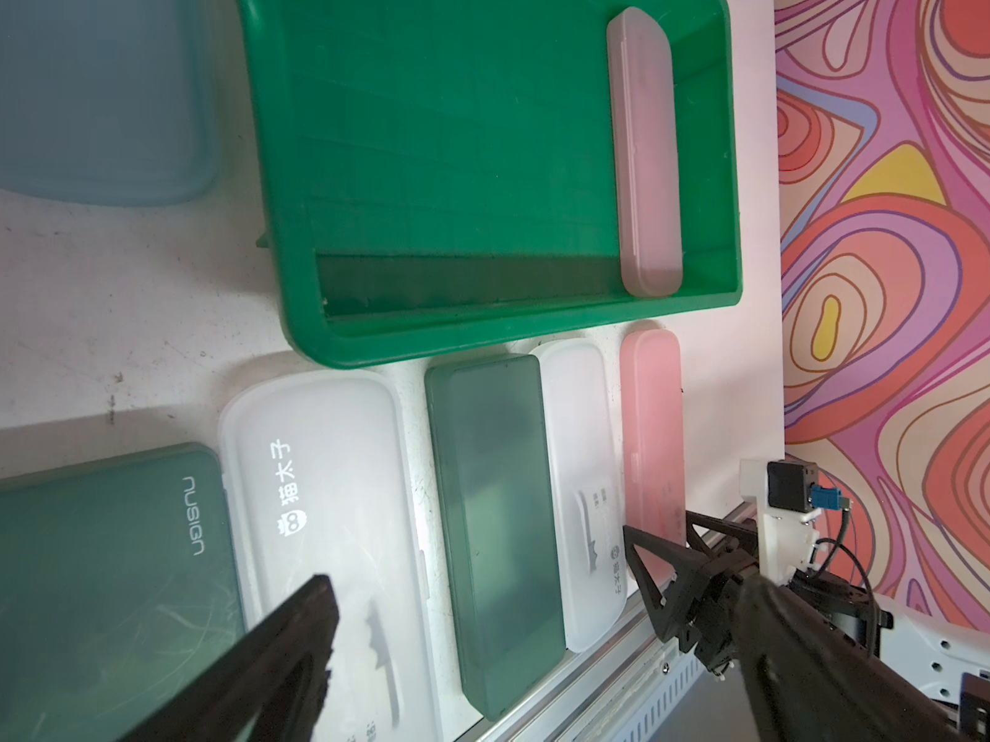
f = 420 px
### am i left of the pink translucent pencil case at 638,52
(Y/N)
Y

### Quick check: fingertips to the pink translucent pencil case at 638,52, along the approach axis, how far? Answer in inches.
13.5 in

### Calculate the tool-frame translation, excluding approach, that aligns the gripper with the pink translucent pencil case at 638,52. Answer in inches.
right 3.3 in, up 5.8 in

